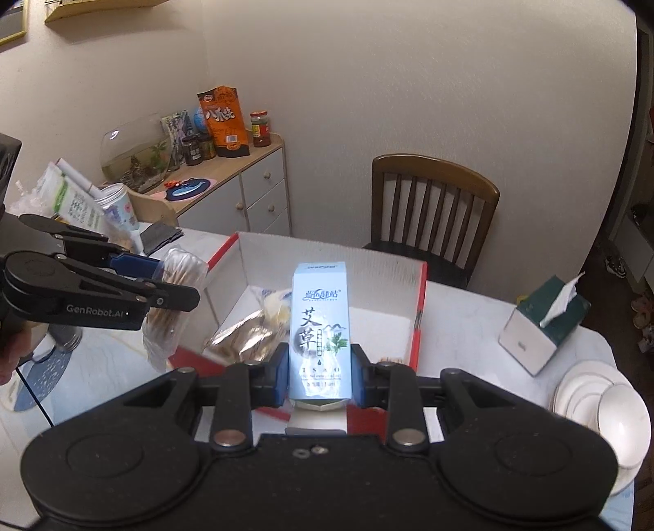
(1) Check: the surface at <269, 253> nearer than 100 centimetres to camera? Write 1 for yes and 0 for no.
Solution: 1
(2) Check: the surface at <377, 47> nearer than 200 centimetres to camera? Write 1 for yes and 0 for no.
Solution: 1
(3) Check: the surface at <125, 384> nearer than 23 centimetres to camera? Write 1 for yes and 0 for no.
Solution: 0
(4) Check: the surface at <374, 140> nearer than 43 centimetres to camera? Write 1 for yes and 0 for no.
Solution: 0
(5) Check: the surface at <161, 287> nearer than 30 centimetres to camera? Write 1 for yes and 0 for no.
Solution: 1
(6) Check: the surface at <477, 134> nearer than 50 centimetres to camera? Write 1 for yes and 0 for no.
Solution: 0
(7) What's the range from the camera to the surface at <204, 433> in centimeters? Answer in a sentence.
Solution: The distance between the lens and the surface at <204, 433> is 30.7 centimetres.
